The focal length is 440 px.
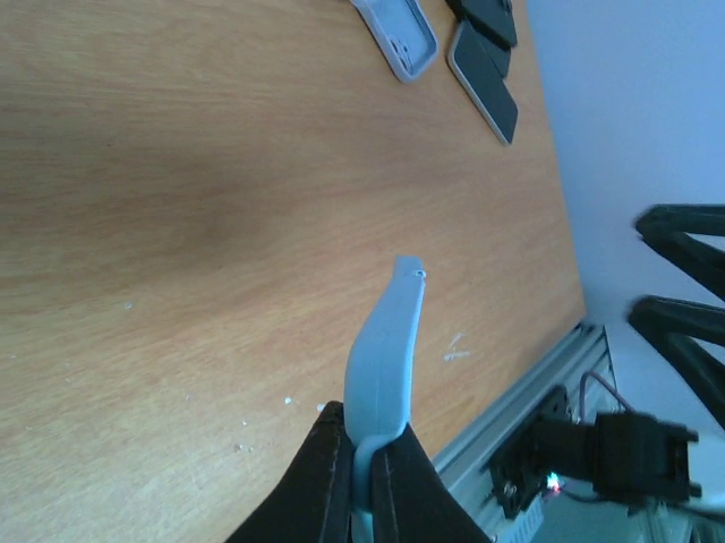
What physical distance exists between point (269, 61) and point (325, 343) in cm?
20.5

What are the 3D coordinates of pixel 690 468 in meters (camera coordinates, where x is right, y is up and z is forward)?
(0.298, -0.181, 0.396)

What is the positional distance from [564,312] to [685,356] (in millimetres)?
503

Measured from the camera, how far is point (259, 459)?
0.274 m

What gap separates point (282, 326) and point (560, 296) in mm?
480

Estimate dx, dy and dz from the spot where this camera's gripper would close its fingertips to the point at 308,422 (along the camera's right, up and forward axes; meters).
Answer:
(-0.035, -0.072, 0.208)

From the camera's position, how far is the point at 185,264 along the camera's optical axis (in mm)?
254

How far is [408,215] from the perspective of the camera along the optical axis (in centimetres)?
40.5

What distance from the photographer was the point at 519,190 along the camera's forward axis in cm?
57.8

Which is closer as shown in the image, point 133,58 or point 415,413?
point 133,58

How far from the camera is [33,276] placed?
0.667 feet

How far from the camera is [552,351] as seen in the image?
0.608 meters

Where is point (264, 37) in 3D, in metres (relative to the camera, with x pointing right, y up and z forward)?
(-0.067, 0.163, 0.311)

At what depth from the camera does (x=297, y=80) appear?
32.9 centimetres

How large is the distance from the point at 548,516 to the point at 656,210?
18.68 inches

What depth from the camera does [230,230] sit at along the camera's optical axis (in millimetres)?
277

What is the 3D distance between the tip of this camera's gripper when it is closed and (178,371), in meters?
0.182

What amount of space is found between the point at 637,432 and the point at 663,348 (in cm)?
31.7

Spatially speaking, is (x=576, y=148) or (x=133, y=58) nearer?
(x=133, y=58)

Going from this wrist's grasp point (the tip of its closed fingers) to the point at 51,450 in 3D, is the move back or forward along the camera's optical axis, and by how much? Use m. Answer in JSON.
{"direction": "forward", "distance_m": 0.106}

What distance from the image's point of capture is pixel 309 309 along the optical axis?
0.314 metres

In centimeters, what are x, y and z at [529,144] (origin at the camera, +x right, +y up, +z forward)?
(23.8, 17.3, 61.7)

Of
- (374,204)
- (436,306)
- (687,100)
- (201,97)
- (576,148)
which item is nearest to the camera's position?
(201,97)

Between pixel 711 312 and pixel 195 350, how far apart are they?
0.241 m

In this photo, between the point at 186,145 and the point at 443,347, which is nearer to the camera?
the point at 186,145

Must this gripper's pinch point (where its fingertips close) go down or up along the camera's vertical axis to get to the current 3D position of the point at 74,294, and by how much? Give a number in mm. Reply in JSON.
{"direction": "up", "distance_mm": 21}

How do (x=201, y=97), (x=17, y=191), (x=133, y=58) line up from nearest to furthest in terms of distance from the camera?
(x=17, y=191)
(x=133, y=58)
(x=201, y=97)
